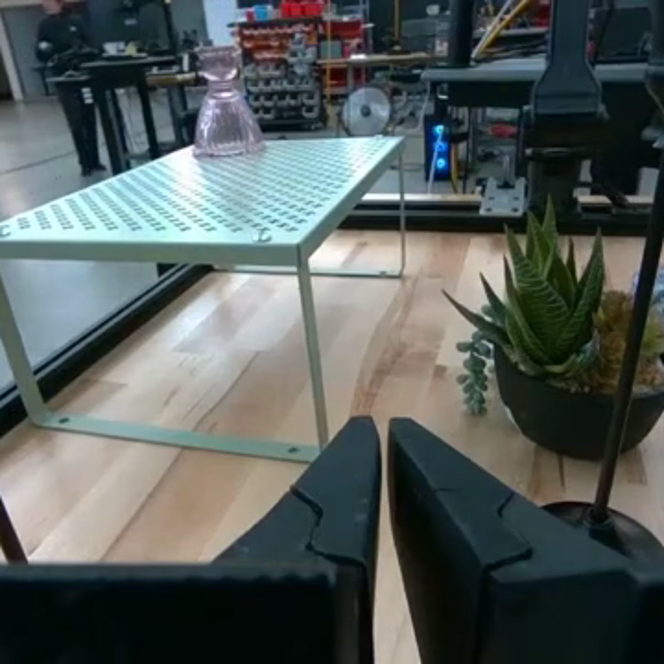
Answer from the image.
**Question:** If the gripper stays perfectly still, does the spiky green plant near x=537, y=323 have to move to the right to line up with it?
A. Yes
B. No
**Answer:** B

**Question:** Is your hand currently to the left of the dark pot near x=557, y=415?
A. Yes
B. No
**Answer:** A

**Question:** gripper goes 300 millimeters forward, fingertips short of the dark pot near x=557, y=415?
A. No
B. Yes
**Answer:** A

